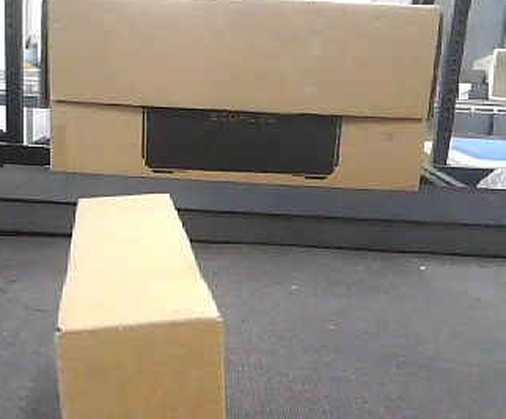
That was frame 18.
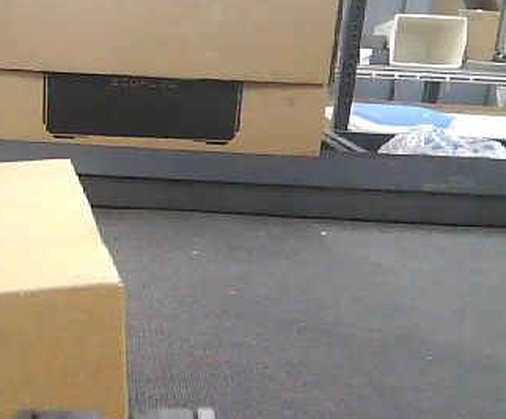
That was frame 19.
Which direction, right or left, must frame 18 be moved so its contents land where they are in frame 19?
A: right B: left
B: left
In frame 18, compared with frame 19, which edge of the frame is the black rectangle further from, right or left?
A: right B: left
B: left
